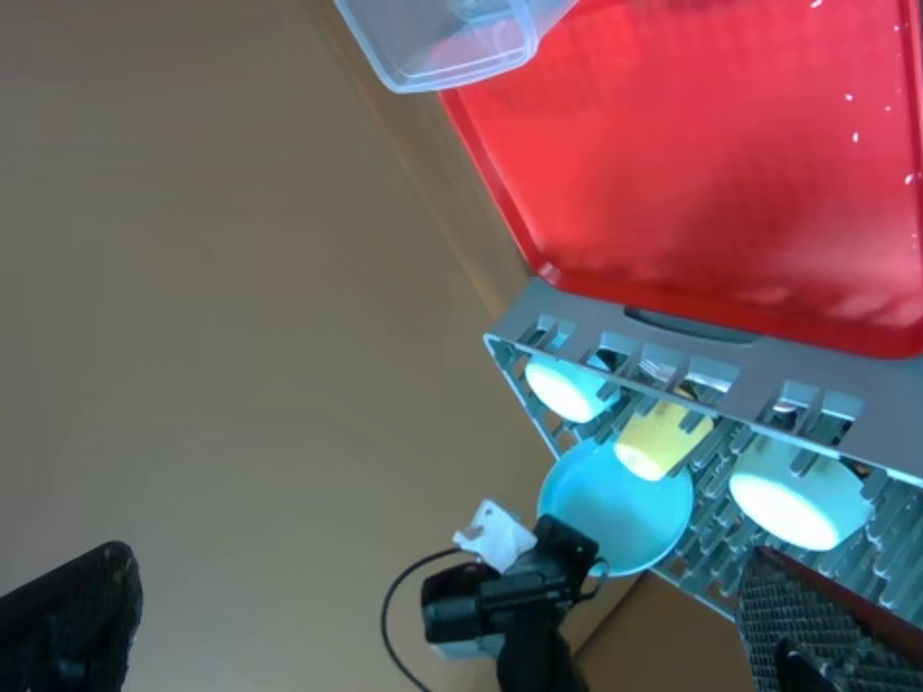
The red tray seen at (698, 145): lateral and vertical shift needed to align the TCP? Right: 0.187 meters, up: 0.015 meters.
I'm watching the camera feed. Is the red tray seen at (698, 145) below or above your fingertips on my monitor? Above.
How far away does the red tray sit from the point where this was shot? 0.453 meters.
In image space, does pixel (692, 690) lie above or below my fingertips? Below.
